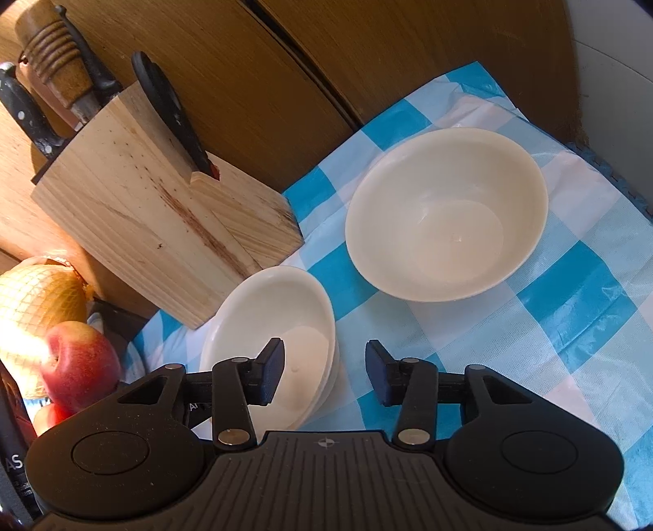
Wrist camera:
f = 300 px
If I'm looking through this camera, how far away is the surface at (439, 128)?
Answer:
22.7 cm
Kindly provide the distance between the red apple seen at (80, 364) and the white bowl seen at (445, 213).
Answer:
29.3 cm
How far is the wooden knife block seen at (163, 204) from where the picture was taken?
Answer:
19.2 cm
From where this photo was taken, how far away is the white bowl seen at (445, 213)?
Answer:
18.4 cm
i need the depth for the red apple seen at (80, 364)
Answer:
17.6 cm
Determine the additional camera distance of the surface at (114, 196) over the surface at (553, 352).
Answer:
5.4 cm
